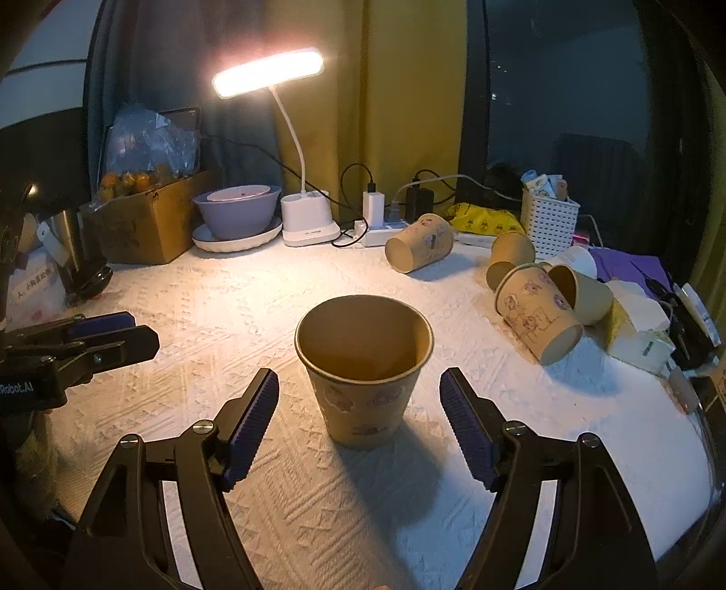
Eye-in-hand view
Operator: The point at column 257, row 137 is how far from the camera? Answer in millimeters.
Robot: ~449mm
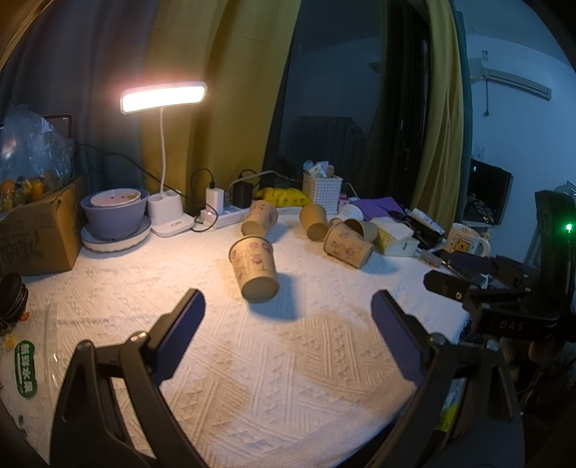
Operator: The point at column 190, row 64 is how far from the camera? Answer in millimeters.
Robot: ~340mm
